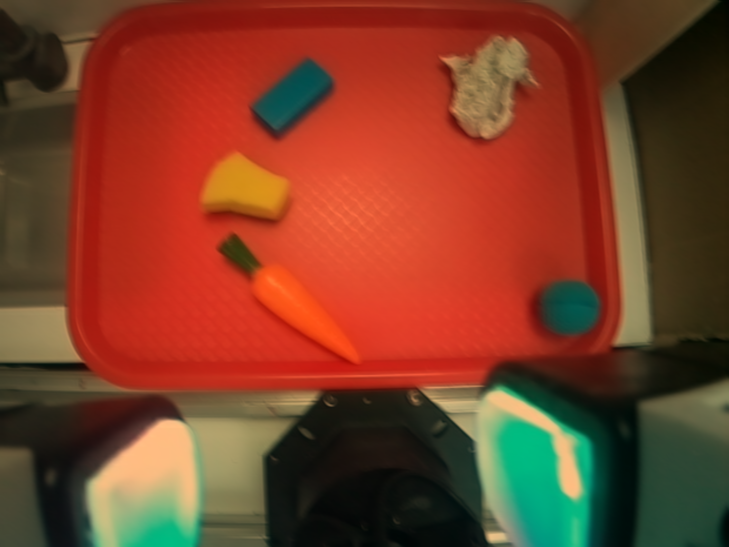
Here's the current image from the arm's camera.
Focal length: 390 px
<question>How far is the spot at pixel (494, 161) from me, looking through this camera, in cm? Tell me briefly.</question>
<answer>Somewhere near 31.2 cm.</answer>
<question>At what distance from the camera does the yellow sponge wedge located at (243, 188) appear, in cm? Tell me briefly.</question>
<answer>About 26.3 cm from the camera.</answer>
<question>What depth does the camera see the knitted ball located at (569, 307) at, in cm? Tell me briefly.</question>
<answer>Somewhere near 26.7 cm.</answer>
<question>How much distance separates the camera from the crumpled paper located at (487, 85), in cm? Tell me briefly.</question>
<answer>Depth: 29.0 cm.</answer>
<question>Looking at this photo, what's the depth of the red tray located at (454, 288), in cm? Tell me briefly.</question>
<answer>The red tray located at (454, 288) sits about 29.8 cm away.</answer>
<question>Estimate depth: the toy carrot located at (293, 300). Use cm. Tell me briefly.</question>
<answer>26.2 cm from the camera.</answer>
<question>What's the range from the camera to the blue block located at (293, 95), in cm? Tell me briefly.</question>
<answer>Its depth is about 29.1 cm.</answer>
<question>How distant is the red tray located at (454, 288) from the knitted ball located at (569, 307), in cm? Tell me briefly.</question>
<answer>Roughly 7.9 cm.</answer>
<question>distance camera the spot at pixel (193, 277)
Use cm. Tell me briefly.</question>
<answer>28.2 cm.</answer>
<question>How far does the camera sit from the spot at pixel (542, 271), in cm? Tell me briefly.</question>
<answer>Close to 30.5 cm.</answer>
